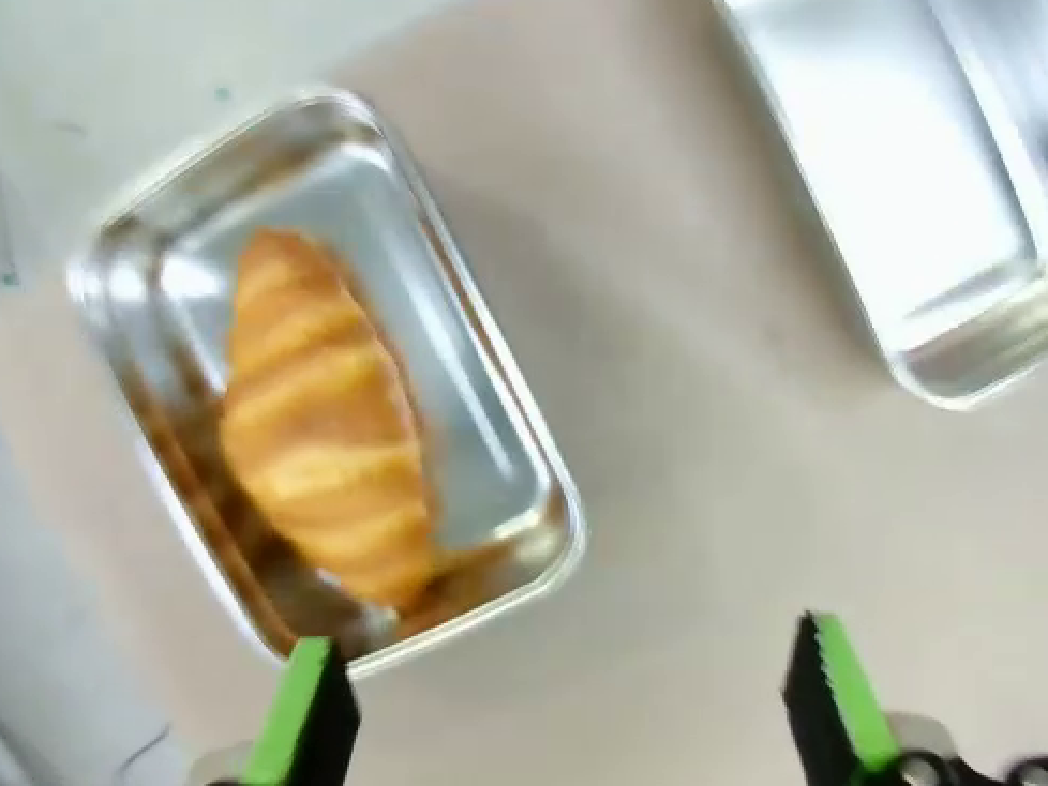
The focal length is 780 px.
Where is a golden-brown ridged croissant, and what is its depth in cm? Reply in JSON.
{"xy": [320, 420], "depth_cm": 25.1}
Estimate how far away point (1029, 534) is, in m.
0.294
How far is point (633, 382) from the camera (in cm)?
29.1
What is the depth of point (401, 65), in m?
0.268
